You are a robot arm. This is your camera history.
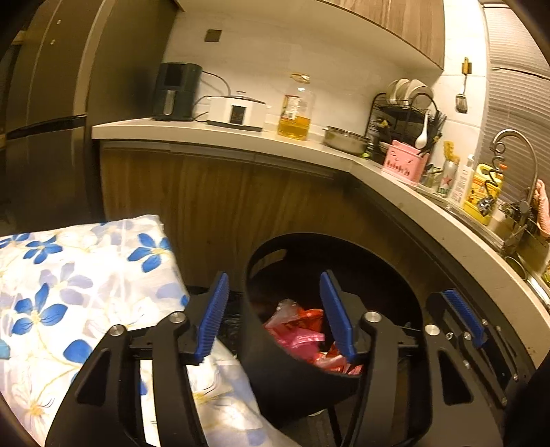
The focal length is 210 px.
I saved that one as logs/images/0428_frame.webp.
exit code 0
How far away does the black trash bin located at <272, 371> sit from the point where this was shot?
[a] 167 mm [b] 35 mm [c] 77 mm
a
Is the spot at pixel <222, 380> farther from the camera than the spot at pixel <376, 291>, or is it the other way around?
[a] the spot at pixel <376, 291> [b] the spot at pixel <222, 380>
a
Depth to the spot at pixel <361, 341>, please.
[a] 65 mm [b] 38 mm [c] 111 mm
a
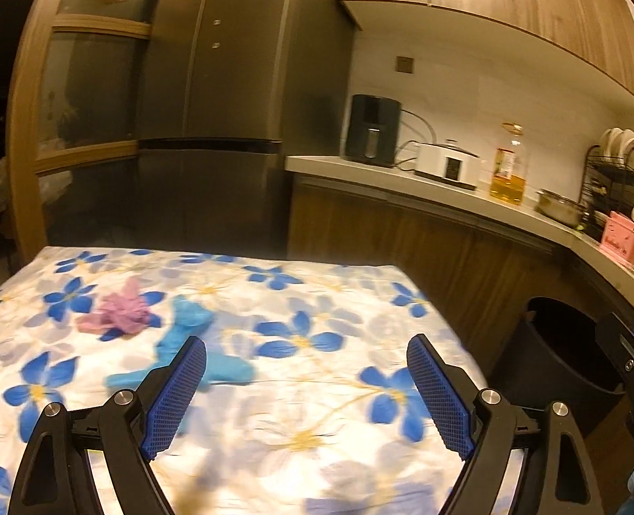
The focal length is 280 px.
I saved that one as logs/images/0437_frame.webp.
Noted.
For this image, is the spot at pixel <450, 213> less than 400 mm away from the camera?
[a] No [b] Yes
a
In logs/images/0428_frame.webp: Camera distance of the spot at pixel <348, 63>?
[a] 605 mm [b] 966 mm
b
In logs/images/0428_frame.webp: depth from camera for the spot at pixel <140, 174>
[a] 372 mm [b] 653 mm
b
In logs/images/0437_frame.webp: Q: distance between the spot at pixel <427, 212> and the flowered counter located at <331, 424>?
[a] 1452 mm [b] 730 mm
b
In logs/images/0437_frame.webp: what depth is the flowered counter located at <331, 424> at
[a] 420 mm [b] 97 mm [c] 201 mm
c
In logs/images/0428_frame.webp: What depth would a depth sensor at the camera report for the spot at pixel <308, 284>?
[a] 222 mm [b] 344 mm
b
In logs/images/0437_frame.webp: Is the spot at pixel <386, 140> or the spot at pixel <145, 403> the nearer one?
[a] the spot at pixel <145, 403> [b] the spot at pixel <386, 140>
a
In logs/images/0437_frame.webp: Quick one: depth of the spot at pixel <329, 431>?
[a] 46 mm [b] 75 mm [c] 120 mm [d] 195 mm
d
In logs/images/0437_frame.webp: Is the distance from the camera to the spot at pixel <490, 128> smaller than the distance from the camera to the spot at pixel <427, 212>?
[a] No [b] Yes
a
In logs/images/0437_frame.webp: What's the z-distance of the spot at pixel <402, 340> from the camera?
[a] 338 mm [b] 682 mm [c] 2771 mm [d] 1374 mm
a
